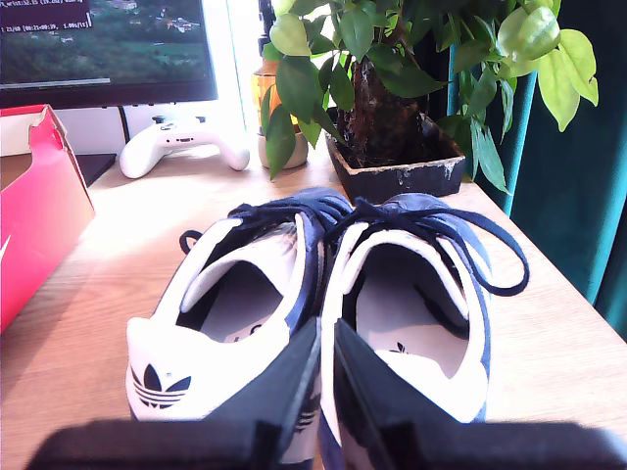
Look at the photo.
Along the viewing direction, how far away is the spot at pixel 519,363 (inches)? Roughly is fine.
Approximately 11 inches.

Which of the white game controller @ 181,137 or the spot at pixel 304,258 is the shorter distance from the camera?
The spot at pixel 304,258.

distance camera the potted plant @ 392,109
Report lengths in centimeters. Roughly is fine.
Approximately 50 centimeters.

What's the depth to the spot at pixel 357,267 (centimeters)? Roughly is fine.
Approximately 22 centimeters.

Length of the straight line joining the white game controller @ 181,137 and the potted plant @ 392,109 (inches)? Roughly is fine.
Approximately 11 inches.

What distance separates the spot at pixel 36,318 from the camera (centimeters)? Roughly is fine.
Approximately 34 centimeters.

